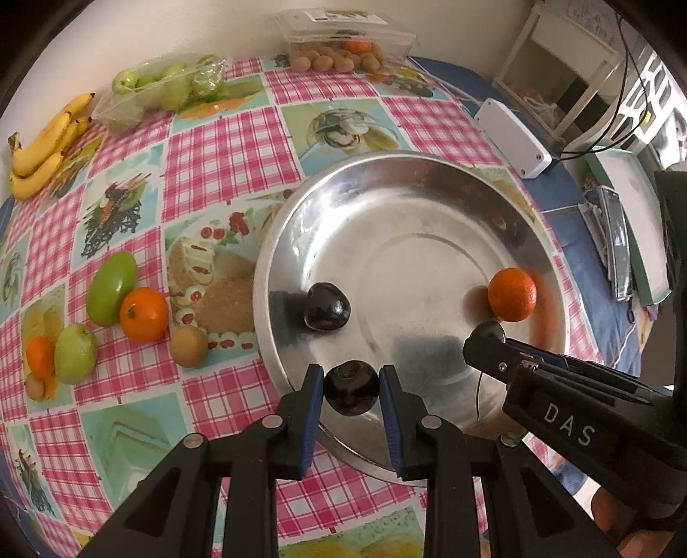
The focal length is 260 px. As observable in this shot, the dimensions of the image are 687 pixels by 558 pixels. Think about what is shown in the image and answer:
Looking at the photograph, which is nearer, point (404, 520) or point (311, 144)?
point (404, 520)

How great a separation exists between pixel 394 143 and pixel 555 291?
20.3cm

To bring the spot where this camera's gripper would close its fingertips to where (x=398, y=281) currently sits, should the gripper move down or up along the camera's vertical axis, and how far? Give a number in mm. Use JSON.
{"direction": "up", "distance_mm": 49}

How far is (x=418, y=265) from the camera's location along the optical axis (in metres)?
0.188

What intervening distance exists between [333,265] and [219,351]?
9.5 centimetres

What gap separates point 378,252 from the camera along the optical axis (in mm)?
186

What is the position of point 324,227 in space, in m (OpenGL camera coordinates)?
(-0.016, 0.051, -0.176)

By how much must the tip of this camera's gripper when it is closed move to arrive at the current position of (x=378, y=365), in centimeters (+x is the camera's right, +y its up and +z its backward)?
(1.9, -0.6, -3.3)

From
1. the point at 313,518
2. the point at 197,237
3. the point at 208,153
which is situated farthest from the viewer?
the point at 208,153

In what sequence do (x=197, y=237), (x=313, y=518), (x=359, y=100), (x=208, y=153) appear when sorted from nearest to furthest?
(x=313, y=518) → (x=197, y=237) → (x=208, y=153) → (x=359, y=100)

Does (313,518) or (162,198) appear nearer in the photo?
(313,518)

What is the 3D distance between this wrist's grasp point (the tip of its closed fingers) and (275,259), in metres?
0.072

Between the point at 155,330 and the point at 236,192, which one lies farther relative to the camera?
the point at 236,192

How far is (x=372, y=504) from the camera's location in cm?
13.4

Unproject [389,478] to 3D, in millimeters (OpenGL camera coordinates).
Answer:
(21, -92, -114)

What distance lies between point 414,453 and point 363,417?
88 mm

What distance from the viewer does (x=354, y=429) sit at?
0.135 metres

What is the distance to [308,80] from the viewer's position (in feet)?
0.805

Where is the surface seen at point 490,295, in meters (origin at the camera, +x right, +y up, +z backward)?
(0.105, 0.005, -0.174)

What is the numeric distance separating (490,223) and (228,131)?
0.264 meters

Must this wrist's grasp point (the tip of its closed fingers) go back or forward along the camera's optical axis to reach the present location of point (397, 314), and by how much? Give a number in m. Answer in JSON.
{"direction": "forward", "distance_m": 0.045}

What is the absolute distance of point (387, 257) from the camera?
18.6cm

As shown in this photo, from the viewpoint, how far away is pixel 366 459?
116 mm

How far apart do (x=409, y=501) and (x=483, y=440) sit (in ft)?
0.369

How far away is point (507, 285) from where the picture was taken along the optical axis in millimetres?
161

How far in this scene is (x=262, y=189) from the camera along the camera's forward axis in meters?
0.188

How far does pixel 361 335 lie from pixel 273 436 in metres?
0.106
